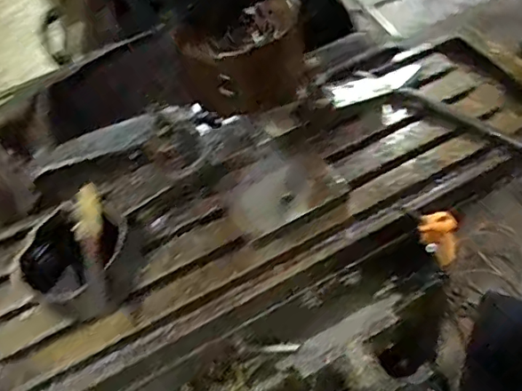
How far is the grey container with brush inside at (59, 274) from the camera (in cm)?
52.5
